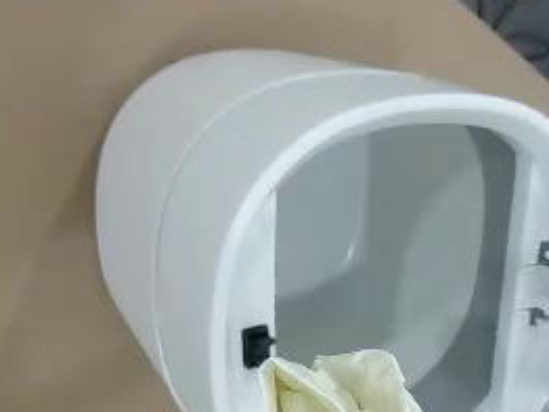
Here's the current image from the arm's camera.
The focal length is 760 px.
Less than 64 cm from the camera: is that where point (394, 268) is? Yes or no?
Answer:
Yes
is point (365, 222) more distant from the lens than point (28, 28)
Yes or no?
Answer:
Yes
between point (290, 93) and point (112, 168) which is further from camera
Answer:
Point (112, 168)
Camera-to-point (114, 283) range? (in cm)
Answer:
Approx. 28.6 cm
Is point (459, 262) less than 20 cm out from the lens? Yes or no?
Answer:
No
